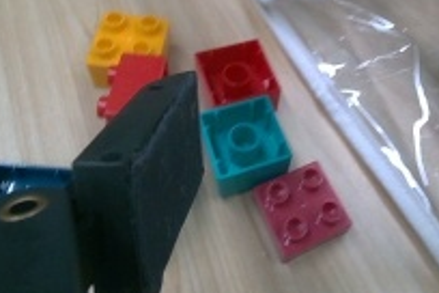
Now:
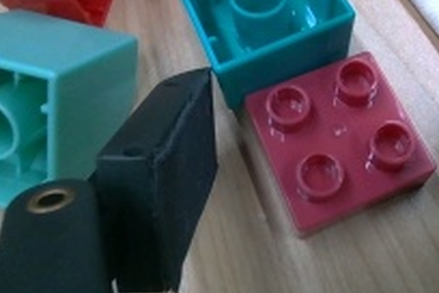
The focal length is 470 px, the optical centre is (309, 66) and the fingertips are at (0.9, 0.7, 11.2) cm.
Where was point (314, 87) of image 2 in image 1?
[290, 182]
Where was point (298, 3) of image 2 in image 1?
[265, 144]
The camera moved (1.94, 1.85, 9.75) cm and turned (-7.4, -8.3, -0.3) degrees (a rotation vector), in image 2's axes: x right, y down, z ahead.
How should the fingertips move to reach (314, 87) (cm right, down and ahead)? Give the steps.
Same point in image 1: (290, 182)
Lens distortion: small
Corrected for the turn = (290, 182) rotated by (7.4, 8.3, 0.3) degrees = (358, 120)
Shift in x = 358 - 314 = 44 px
Pixels from centre = 358 - 309 = 49 px
Depth = (focal length · move right - pixels from centre · move ahead) / shift = (470 · 1.94 - 49 · 9.75) / 44 = (911.8 - 477.75) / 44 = 434.05 / 44 = 9.9 cm
Right of the camera = (x - centre x) · depth / focal length = (314 - 309) · 9.9 / 470 = 0.1 cm
Down from the camera = (y - centre y) · depth / focal length = (87 - 66) · 9.9 / 470 = 0.4 cm
Offset = (right, down, depth) - fingertips = (0.1, 0.4, 9.9) - (0.9, 0.7, 11.2) = (-0.8, -0.3, -1.3) cm
Would closing now pinch that exact spot? yes
